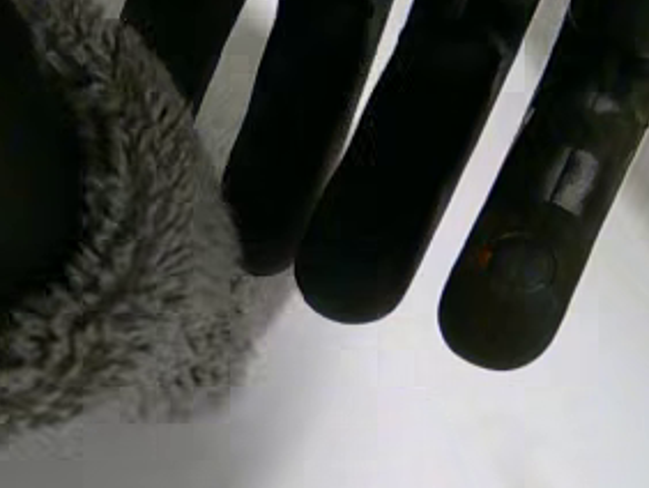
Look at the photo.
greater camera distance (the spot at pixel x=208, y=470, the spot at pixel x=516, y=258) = The spot at pixel x=208, y=470
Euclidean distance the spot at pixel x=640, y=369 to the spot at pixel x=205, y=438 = 28.9 centimeters
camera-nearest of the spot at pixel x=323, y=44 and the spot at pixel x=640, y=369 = The spot at pixel x=323, y=44
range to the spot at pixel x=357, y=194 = 13.5 centimeters
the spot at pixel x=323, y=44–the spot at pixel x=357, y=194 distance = 2.5 centimeters
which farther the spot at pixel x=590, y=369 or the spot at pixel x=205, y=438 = The spot at pixel x=590, y=369
